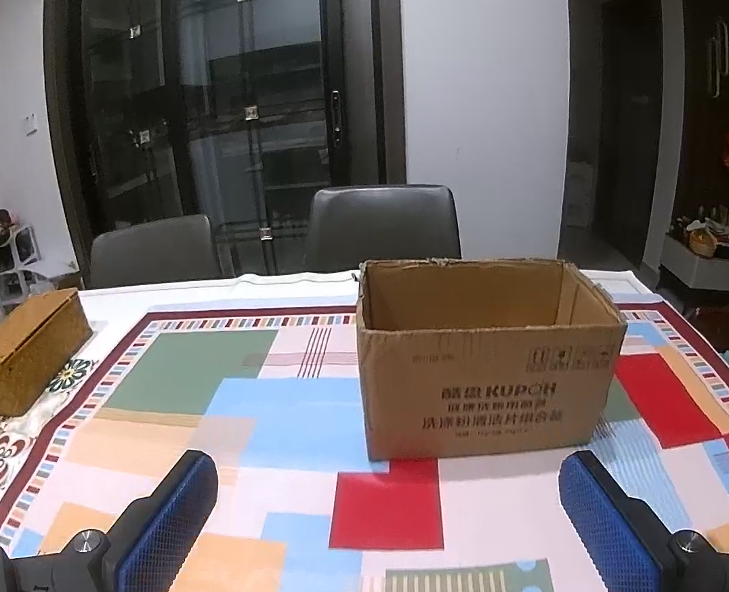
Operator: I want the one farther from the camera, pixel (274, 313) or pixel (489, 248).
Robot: I'd go with pixel (489, 248).
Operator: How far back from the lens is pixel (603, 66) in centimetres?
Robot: Roughly 268 cm from the viewpoint.
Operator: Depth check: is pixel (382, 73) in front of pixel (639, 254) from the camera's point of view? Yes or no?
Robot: Yes.
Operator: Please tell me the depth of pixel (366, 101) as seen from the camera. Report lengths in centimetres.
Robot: It's roughly 142 cm from the lens.
